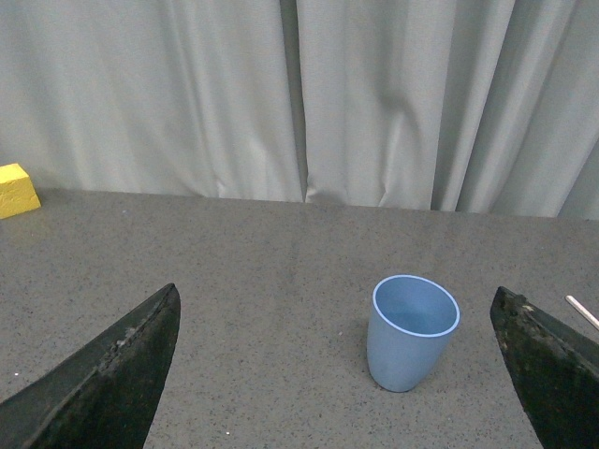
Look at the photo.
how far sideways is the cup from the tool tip Right: 8.2 cm.
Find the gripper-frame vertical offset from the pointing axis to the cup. Down: 17.5 cm.
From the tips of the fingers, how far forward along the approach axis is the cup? Roughly 14.8 cm.
